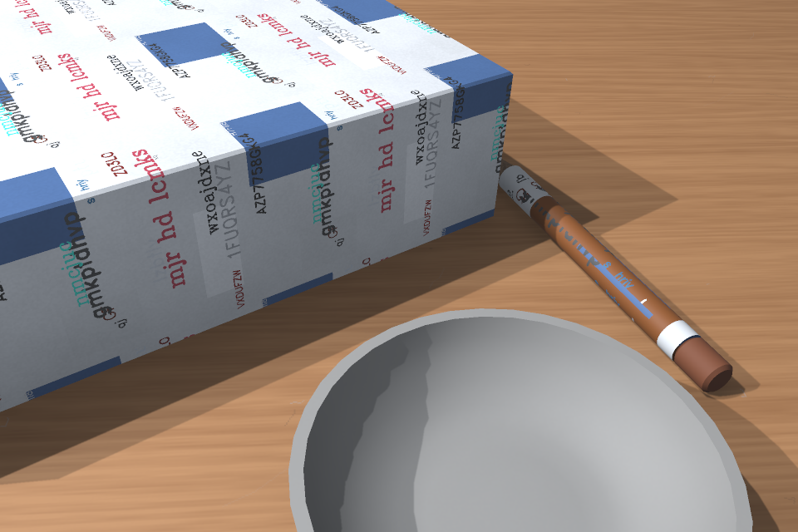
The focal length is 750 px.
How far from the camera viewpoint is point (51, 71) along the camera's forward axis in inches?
8.55

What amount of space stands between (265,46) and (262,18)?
0.024m

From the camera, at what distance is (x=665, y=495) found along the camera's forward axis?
16.5 centimetres

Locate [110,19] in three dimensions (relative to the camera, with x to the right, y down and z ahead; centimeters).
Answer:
(-9.6, -8.2, 24.9)

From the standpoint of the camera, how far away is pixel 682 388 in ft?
0.565

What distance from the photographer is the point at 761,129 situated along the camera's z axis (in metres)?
0.319

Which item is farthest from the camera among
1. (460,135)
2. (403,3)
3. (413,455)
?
(403,3)

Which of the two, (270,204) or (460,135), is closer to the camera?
(270,204)

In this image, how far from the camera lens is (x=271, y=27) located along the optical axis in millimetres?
248

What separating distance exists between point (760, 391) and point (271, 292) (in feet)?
0.457

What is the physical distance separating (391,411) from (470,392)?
0.070 feet

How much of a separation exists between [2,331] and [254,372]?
62 mm

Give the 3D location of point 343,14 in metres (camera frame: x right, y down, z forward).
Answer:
(-0.019, -0.087, 0.259)

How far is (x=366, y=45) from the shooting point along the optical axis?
0.785 feet

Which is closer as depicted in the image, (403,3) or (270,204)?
(270,204)

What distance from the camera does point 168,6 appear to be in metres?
0.259

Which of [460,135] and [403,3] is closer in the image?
[460,135]

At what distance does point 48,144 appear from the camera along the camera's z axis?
0.611ft

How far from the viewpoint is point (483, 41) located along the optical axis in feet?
1.252

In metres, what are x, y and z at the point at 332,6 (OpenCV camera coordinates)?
(-0.024, -0.092, 0.265)

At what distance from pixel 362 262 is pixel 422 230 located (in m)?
0.024

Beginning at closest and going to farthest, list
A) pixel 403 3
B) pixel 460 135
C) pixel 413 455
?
1. pixel 413 455
2. pixel 460 135
3. pixel 403 3
